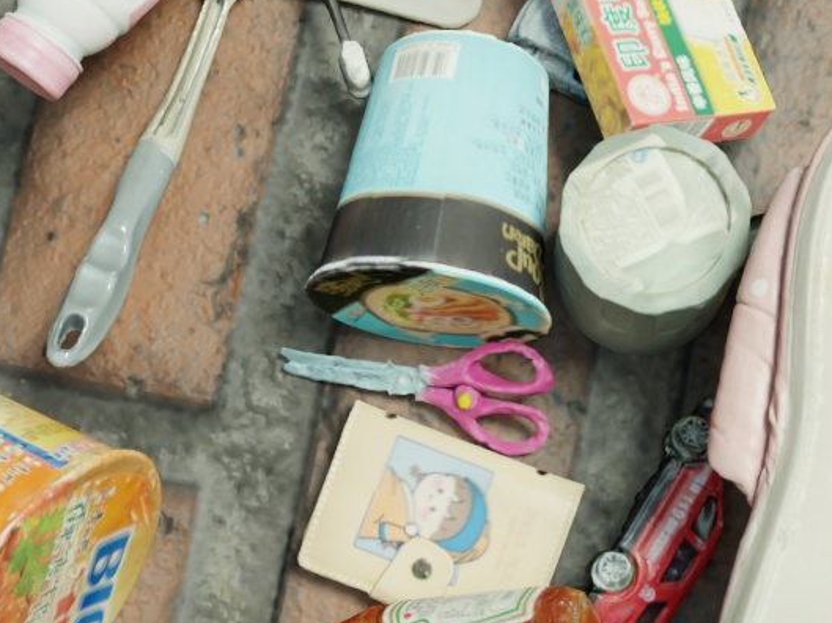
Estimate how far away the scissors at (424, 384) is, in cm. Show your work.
Edge pixels: (283, 348), (543, 446)
Actual span across the line of sight ≈ 12.9 cm
Span in pixels = √((543 - 283)² + (446 - 348)²) = 278 px
Focal length ≈ 1440 px
Distance from the camera = focal length · actual span / span in pixels = 1440 · 12.9 / 278 = 66.8 cm
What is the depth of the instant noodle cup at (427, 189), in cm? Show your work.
Edge pixels: (435, 29), (435, 347)
Actual span across the line of sight ≈ 14.3 cm
Span in pixels = 347 - 29 = 318 px
Distance from the camera = focal length · actual span / span in pixels = 1440 · 14.3 / 318 = 64.8 cm
